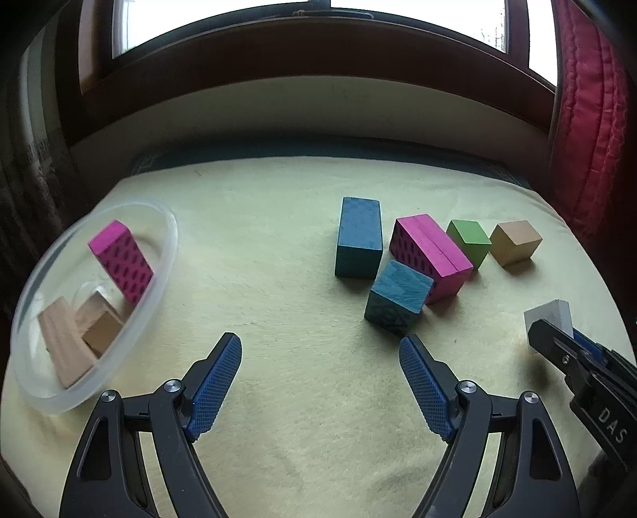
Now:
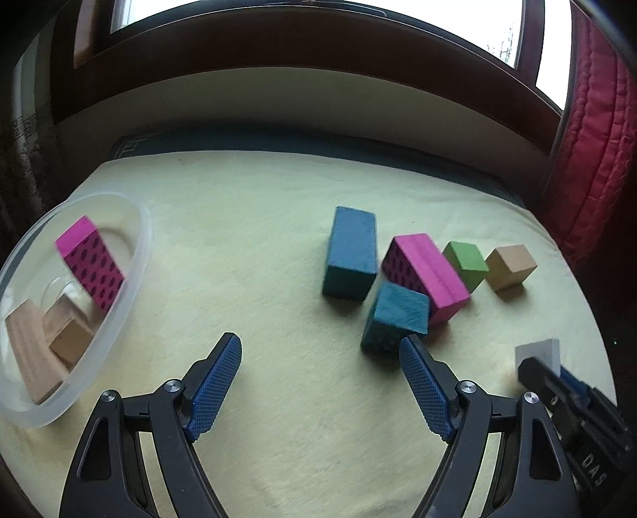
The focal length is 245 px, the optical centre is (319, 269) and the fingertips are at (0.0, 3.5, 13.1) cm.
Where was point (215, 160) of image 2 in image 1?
[228, 169]
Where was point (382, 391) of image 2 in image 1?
[395, 358]
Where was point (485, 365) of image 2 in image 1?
[495, 334]
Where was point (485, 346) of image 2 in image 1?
[494, 316]
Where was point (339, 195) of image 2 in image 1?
[347, 190]
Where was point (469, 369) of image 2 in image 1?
[479, 339]
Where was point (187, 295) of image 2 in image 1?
[212, 286]
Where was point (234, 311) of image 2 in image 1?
[255, 296]
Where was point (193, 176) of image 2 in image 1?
[210, 184]
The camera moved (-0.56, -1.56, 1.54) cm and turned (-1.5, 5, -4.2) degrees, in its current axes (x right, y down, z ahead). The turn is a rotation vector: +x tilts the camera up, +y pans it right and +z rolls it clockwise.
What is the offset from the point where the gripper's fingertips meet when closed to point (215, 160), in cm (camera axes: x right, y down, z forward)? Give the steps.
Match in image 1: (228, 169)
Lens distortion: too large to triangulate
Depth by eye ≈ 26.0 cm
Right of the camera ≈ -12.8 cm
Down from the camera ≈ -13.4 cm
From the fingertips = (right, down, depth) − fingertips = (-12.8, -13.4, 26.0) − (0.0, 3.5, 13.1) = (-12.8, -16.9, 12.9) cm
Is that point where the fingertips would close? no
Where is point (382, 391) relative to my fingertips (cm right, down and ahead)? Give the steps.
Match in image 1: (395, 358)
Lens distortion: too large to triangulate
Depth by eye ≈ 11.9 cm
Right of the camera ≈ 3.4 cm
Down from the camera ≈ 6.6 cm
From the fingertips = (right, down, depth) − fingertips = (3.4, 6.6, 11.9) − (0.0, 3.5, 13.1) = (3.4, 3.1, -1.2) cm
Is that point where the fingertips would close? no
